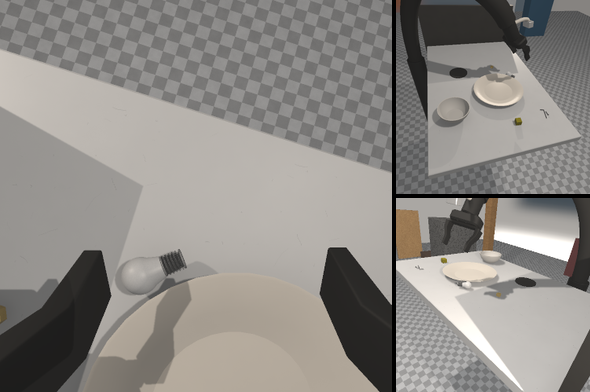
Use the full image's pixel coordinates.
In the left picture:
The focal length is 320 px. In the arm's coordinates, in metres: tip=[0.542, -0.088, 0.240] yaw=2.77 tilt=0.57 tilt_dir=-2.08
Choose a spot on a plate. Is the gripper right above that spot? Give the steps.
Plate: pixel (229, 361)
Where the gripper would land: (199, 253)
Gap right in the image: about 0.022 m
Gap up in the image: about -0.086 m
Image right, in the arm's axes = (cos(yaw), sin(yaw)) = (cos(2.77), sin(2.77)) = (-0.932, 0.363)
Image up, in the arm's axes = (-sin(yaw), cos(yaw)) = (-0.363, -0.932)
Move = gap right * image right + gap up * image up = 0.022 * (-0.932, 0.363) + (-0.086) * (-0.363, -0.932) = (0.011, 0.088) m
Target = tip + move = (0.542, -0.088) + (0.011, 0.088) = (0.553, 0.000) m
Length of the move = sqrt(0.011^2 + 0.088^2) = 0.089 m
Lined up (within 0.02 m)? 0.089 >= 0.02, so no
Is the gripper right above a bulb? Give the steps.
Bulb: pixel (150, 272)
Where the gripper would land: (199, 253)
Gap right in the image: about -0.038 m
Gap up in the image: about -0.012 m
Image right, in the arm's axes = (cos(yaw), sin(yaw)) = (cos(2.77), sin(2.77)) = (-0.932, 0.363)
Image up, in the arm's axes = (-sin(yaw), cos(yaw)) = (-0.363, -0.932)
Move = gap right * image right + gap up * image up = -0.038 * (-0.932, 0.363) + (-0.012) * (-0.363, -0.932) = (0.040, -0.003) m
Target = tip + move = (0.542, -0.088) + (0.040, -0.003) = (0.582, -0.091) m
Length of the move = sqrt(0.040^2 + (-0.003)^2) = 0.040 m
Lined up (within 0.02 m)? 0.040 >= 0.02, so no
